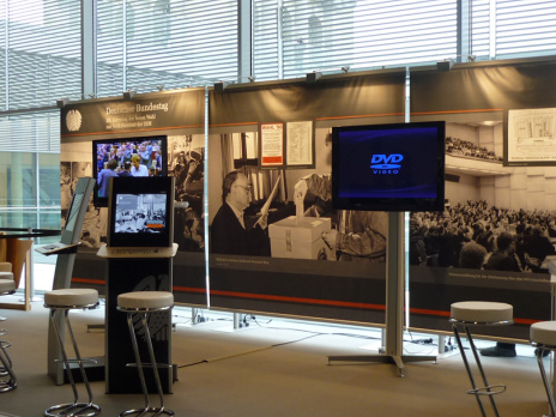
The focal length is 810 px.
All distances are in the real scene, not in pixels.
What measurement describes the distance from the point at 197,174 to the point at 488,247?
3186mm

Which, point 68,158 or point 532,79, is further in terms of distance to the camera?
point 68,158

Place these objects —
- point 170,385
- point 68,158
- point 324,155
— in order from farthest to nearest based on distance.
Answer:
point 68,158 → point 324,155 → point 170,385

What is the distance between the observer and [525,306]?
633cm

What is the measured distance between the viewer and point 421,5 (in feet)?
24.9

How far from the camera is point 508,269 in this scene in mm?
6414

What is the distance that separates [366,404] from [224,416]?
3.18ft

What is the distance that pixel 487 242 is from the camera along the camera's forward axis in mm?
6524

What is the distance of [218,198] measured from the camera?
26.7 ft

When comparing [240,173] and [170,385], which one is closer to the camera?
[170,385]

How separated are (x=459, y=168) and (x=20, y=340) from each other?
4.40 meters

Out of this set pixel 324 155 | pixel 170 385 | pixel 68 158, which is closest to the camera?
pixel 170 385

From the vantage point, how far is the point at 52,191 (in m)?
10.8

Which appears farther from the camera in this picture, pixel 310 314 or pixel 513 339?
pixel 310 314

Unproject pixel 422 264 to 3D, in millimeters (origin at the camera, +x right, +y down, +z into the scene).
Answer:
(1216, 469, 6829)

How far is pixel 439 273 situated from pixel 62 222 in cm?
493

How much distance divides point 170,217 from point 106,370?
120cm

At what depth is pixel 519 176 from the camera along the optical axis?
252 inches

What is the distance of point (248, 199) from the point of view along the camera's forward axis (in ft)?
26.0

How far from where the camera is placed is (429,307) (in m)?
6.79

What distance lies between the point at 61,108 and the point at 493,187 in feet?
18.0

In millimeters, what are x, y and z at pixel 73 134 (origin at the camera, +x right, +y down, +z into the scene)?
(-2400, -864, 9632)

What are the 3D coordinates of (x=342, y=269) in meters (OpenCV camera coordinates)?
(0.58, 0.54, 7.28)
